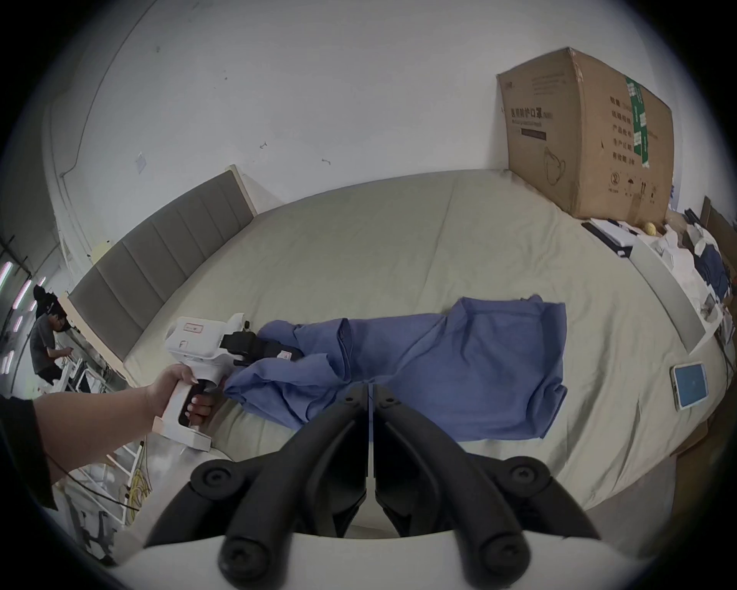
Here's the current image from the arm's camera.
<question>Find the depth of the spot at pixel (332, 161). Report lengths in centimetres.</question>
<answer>99.8 cm or so.</answer>
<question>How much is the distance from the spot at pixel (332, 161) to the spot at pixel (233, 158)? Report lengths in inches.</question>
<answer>Straight line: 26.2 in.</answer>
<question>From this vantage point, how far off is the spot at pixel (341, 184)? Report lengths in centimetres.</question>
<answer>108.6 cm, roughly.</answer>
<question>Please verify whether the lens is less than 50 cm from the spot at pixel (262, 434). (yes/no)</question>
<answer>yes</answer>
